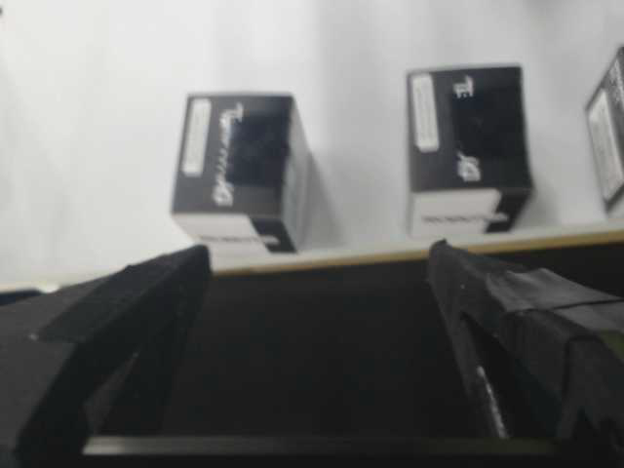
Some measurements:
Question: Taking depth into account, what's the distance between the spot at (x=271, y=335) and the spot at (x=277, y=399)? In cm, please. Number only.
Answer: 4.0

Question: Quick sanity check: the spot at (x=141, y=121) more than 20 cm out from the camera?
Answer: Yes.

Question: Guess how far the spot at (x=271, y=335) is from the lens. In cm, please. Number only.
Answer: 40.5

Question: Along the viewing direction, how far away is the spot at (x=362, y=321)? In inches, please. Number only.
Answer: 15.8

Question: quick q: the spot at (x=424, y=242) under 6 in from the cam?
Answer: No.

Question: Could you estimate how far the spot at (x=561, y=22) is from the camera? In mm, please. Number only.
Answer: 327

